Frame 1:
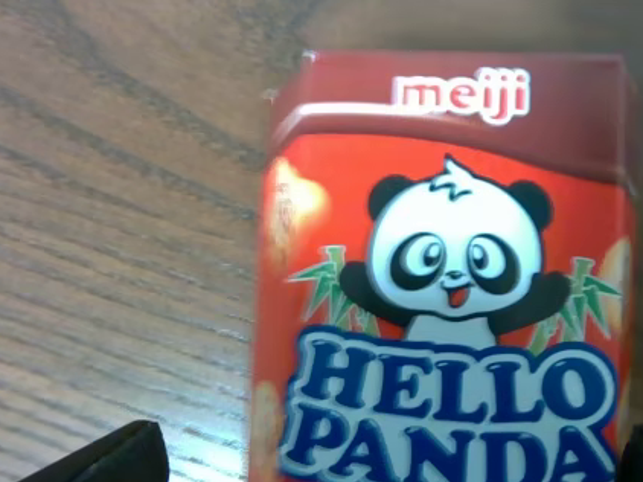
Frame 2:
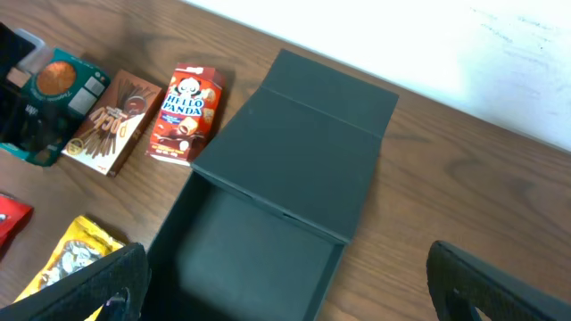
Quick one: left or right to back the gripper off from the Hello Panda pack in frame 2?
right
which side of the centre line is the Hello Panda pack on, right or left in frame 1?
right
